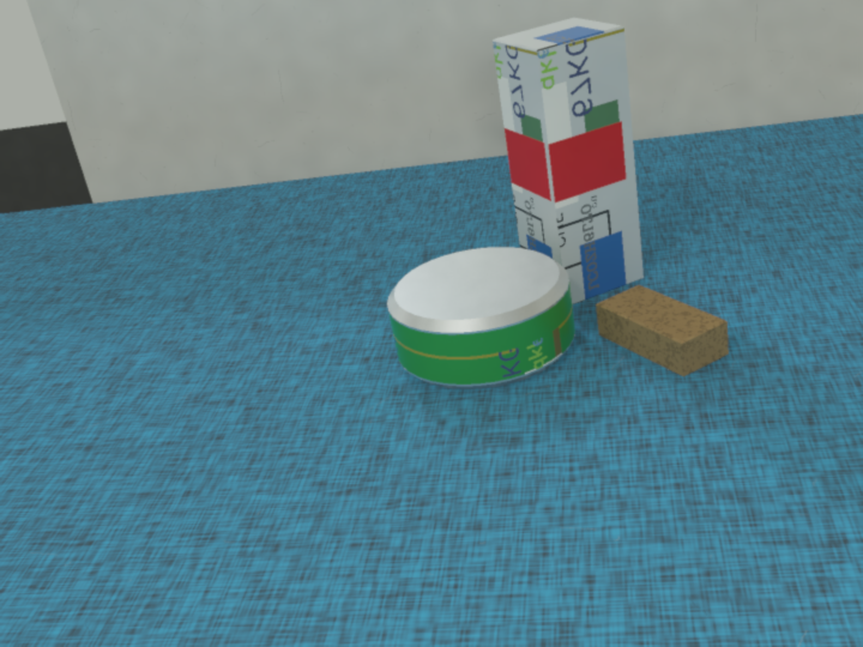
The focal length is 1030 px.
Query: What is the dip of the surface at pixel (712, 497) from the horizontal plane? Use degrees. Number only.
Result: 0
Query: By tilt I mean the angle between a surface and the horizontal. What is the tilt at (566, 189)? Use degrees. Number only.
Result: 90
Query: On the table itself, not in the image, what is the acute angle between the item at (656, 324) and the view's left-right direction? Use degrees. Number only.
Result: 59
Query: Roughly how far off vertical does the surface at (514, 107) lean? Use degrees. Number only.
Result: 0
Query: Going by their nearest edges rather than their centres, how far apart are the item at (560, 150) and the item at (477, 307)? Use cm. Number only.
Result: 0.9
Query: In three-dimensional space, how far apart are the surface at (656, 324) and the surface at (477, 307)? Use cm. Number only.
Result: 7.8
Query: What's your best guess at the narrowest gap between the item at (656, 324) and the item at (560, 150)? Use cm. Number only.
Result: 3.3
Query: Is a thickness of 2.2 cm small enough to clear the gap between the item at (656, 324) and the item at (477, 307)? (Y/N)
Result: N
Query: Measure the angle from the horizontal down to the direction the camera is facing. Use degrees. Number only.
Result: 26
